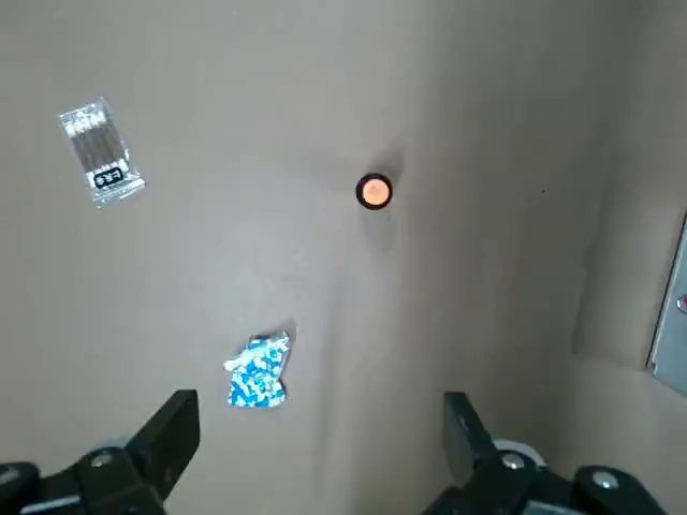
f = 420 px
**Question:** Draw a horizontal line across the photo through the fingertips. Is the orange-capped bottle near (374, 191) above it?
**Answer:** yes

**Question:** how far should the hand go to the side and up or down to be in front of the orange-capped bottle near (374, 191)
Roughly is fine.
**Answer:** 1 in to the right / 4 in up

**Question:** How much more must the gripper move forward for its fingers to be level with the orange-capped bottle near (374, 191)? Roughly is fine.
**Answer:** 13 in

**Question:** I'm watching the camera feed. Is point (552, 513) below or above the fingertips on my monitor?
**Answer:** below

